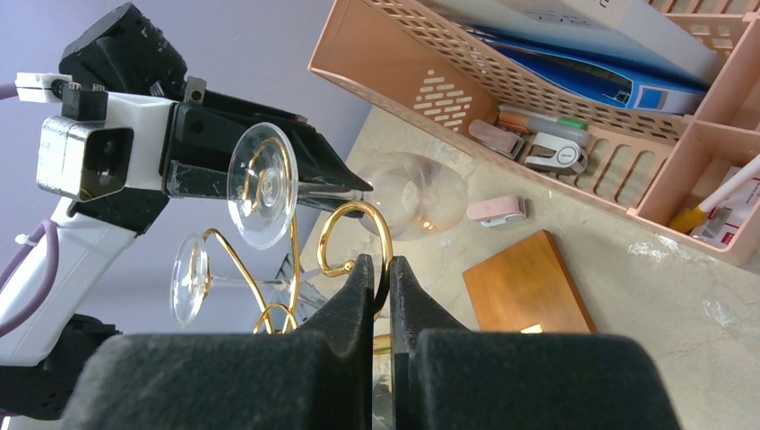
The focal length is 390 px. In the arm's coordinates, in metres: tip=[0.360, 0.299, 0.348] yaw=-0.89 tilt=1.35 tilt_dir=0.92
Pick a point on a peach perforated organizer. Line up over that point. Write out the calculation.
Peach perforated organizer: pixel (397, 54)
Where the gripper would land: (646, 319)
Offset right in the image ≈ -0.125 m
Offset up in the image ≈ 0.272 m
Image right, in the arm's axes = (cos(yaw), sin(yaw)) = (cos(-0.89), sin(-0.89)) = (0.629, -0.777)
Image up, in the arm's axes = (-sin(yaw), cos(yaw)) = (0.777, 0.629)
Move = offset right × image right + offset up × image up = -0.125 × (0.629, -0.777) + 0.272 × (0.777, 0.629) = (0.133, 0.268) m
New position = tip + move = (0.360, 0.299) + (0.133, 0.268) = (0.493, 0.567) m
Length of the move = √(0.133² + 0.268²) = 0.299 m
Already lined up (within 0.02 m)? 0.299 ≥ 0.02, so no
